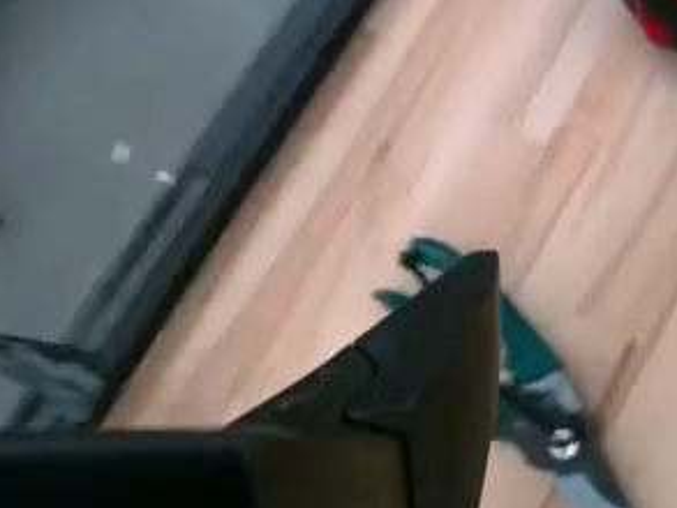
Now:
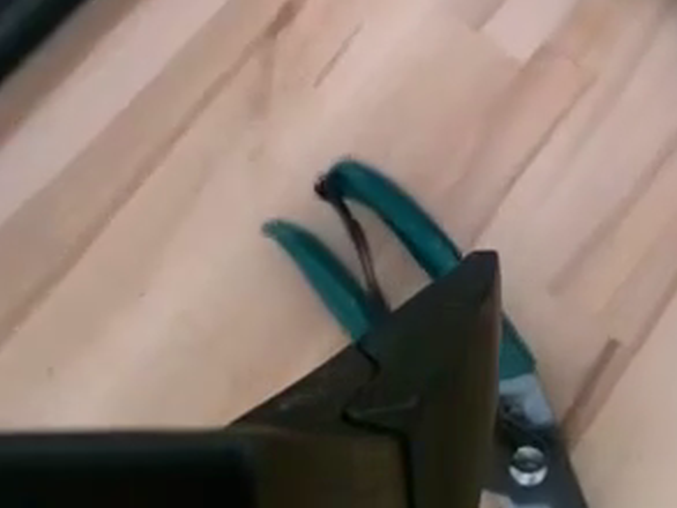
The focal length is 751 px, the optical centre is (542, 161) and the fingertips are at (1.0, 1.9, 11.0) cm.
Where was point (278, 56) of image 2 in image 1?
[383, 175]
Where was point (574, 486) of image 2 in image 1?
[605, 461]
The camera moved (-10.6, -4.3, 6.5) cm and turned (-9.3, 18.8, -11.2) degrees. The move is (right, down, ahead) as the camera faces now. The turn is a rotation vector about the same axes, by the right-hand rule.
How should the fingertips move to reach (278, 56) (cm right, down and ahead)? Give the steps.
In image 1: (383, 175)
Lens distortion: small
Without the rotation = (383, 175) rotated by (9.3, -18.8, 11.2) degrees = (105, -18)
Disparity in x = 105 - 278 = -173 px
Pixels from centre = 105 - 542 = -437 px
Depth = (focal length * move right - pixels from centre * move ahead) / disparity = (751 * (-10.6) - (-437) * 6.5) / (-173) = (-7960.6 - (-2840.5)) / (-173) = -5120.1 / (-173) = 29.6 cm
Right of the camera = (x - centre x) * depth / focal length = (278 - 542) * 29.6 / 751 = -10.4 cm
Down from the camera = (y - centre y) * depth / focal length = (56 - 161) * 29.6 / 751 = -4.1 cm
Offset = (right, down, depth) - fingertips = (-10.4, -4.1, 29.6) - (1.0, 1.9, 11.0) = (-11.4, -6.0, 18.6) cm
Between the fingers? no
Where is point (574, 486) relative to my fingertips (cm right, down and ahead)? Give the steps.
In image 1: (605, 461)
Lens distortion: small
Without the rotation = (605, 461) rotated by (9.3, -18.8, 11.2) degrees = (311, 318)
Disparity in x = 311 - 574 = -263 px
Pixels from centre = 311 - 542 = -231 px
Depth = (focal length * move right - pixels from centre * move ahead) / disparity = (751 * (-10.6) - (-231) * 6.5) / (-263) = (-7960.6 - (-1501.5)) / (-263) = -6459.1 / (-263) = 24.6 cm
Right of the camera = (x - centre x) * depth / focal length = (574 - 542) * 24.6 / 751 = 1.0 cm
Down from the camera = (y - centre y) * depth / focal length = (486 - 161) * 24.6 / 751 = 10.6 cm
Offset = (right, down, depth) - fingertips = (1.0, 10.6, 24.6) - (1.0, 1.9, 11.0) = (0.0, 8.7, 13.6) cm
Between the fingers? no
